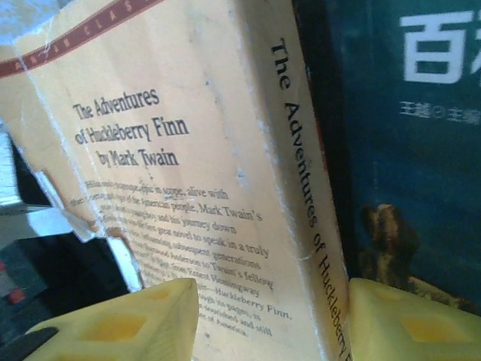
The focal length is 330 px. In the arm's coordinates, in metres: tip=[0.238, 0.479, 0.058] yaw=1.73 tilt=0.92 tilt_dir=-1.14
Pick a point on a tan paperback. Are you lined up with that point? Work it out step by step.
Tan paperback: pixel (192, 165)
Where the gripper would land if lowered straight down: (272, 293)
Gap right in the picture ~ -0.024 m
Gap up in the picture ~ 0.035 m
Picture right, in the arm's axes = (cos(yaw), sin(yaw)) = (cos(1.73), sin(1.73)) = (-0.159, 0.987)
Picture up, in the arm's axes = (-sin(yaw), cos(yaw)) = (-0.987, -0.159)
Move = gap right * picture right + gap up * picture up = -0.024 * (-0.159, 0.987) + 0.035 * (-0.987, -0.159) = (-0.031, -0.029) m
Goal = tip + move = (0.238, 0.479) + (-0.031, -0.029) = (0.207, 0.450) m
Length of the move = sqrt((-0.031)**2 + (-0.029)**2) = 0.042 m
Lined up (within 0.02 m)? 0.042 >= 0.02, so no
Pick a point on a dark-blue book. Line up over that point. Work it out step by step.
Dark-blue book: pixel (435, 140)
Where the gripper would land if lowered straight down: (272, 293)
Gap right in the picture ~ 0.019 m
Gap up in the picture ~ 0.051 m
Picture right, in the arm's axes = (cos(yaw), sin(yaw)) = (cos(1.73), sin(1.73)) = (-0.159, 0.987)
Picture up, in the arm's axes = (-sin(yaw), cos(yaw)) = (-0.987, -0.159)
Move = gap right * picture right + gap up * picture up = 0.019 * (-0.159, 0.987) + 0.051 * (-0.987, -0.159) = (-0.053, 0.011) m
Goal = tip + move = (0.238, 0.479) + (-0.053, 0.011) = (0.185, 0.490) m
Length of the move = sqrt((-0.053)**2 + 0.011**2) = 0.054 m
Lined up to begin with (within 0.02 m)? 0.054 >= 0.02, so no
